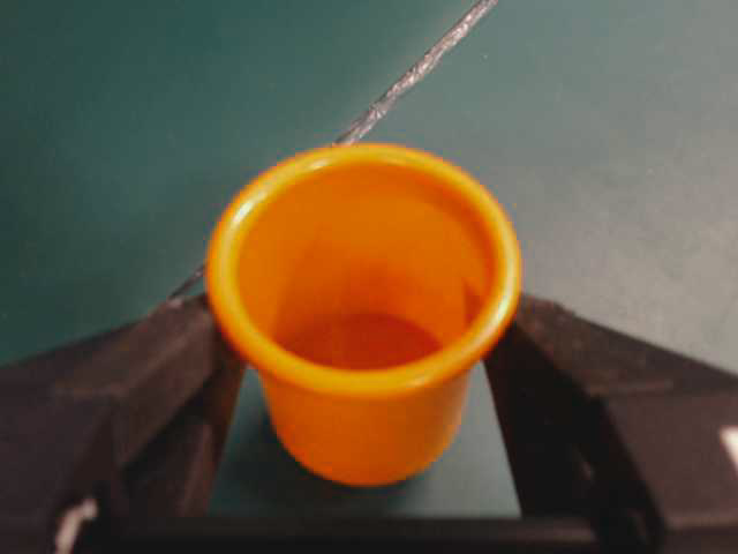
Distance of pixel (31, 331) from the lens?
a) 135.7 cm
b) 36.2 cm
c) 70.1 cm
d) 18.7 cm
d
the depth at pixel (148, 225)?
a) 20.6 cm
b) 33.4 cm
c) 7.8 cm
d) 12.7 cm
a
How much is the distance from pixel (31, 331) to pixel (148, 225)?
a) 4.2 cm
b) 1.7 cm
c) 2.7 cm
a
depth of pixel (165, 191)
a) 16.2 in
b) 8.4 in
b
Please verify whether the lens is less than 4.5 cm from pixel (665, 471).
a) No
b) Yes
a
